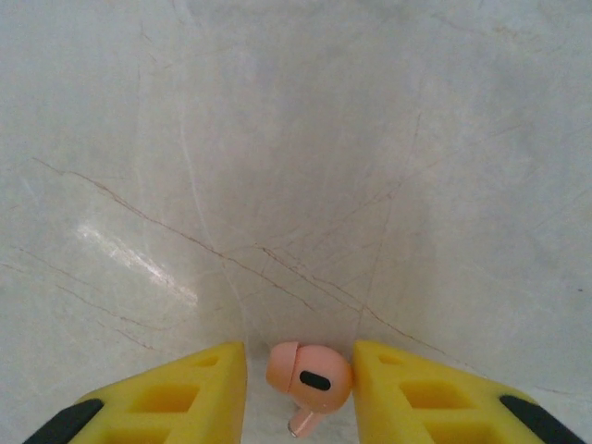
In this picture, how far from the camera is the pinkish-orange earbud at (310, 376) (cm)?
8.4 cm

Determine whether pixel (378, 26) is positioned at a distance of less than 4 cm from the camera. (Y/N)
N

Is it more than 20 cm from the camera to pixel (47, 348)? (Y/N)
N

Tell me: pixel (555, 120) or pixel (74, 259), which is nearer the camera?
pixel (555, 120)

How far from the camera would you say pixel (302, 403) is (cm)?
8.7 cm

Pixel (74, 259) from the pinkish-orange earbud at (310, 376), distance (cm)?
6.5 cm

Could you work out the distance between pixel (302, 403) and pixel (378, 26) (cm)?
8.3 cm

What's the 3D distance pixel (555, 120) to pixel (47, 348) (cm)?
13.8 cm

